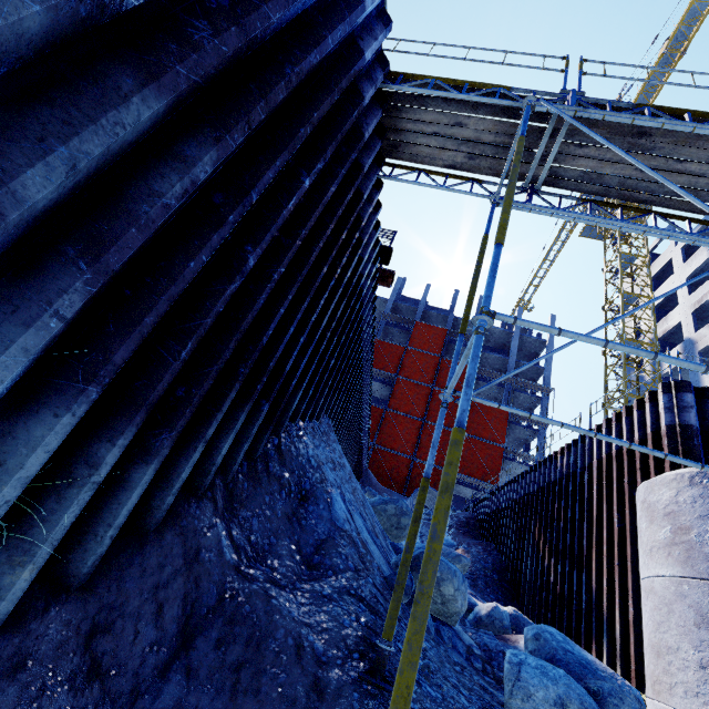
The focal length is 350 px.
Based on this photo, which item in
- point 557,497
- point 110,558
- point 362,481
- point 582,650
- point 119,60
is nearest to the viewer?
point 119,60

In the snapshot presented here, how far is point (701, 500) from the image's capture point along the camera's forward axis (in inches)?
201

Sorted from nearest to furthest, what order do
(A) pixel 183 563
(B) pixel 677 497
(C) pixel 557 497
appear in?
(A) pixel 183 563
(B) pixel 677 497
(C) pixel 557 497

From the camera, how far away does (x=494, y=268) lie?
3.23 metres

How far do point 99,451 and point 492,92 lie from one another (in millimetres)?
6746

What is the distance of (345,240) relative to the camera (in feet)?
20.4

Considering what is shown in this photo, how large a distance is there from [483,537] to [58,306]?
23058mm

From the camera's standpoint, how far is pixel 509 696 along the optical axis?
369 centimetres

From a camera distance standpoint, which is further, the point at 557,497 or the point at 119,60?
the point at 557,497

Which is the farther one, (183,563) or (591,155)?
(591,155)

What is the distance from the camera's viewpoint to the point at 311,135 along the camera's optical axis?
411 cm

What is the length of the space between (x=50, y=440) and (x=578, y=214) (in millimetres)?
7259

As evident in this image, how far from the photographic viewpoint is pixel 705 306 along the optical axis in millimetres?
28750

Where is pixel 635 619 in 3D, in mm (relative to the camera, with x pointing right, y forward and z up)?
(6180, 7801, -5838)

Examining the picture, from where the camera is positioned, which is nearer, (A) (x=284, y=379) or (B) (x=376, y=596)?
(B) (x=376, y=596)

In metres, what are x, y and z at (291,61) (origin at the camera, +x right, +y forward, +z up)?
(-0.56, 3.16, 2.61)

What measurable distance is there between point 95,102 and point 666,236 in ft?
24.0

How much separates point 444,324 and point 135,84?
4681 centimetres

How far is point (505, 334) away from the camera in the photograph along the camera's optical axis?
44312 mm

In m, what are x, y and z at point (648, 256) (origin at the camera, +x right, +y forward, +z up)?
(26.25, 31.64, 8.75)

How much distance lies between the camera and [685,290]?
1205 inches

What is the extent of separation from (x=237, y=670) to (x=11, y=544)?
5.85 ft

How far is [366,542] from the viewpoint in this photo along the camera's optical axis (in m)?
5.45
